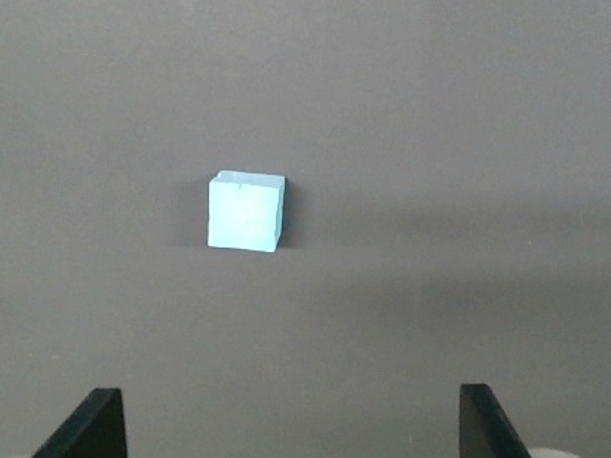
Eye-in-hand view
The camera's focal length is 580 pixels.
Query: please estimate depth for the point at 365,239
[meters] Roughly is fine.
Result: I'd say 0.57 meters.
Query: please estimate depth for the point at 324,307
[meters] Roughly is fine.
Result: I'd say 0.59 meters.
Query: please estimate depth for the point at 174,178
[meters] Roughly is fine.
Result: I'd say 0.57 meters.
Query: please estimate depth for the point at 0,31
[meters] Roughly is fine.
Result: I'd say 0.54 meters.
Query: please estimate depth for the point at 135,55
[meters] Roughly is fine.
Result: I'd say 0.54 meters.
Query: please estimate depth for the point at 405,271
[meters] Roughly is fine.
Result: I'd say 0.58 meters.
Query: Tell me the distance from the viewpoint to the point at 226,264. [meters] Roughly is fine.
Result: I'd estimate 0.59 meters.
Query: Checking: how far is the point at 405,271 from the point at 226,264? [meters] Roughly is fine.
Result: About 0.18 meters, straight-line.
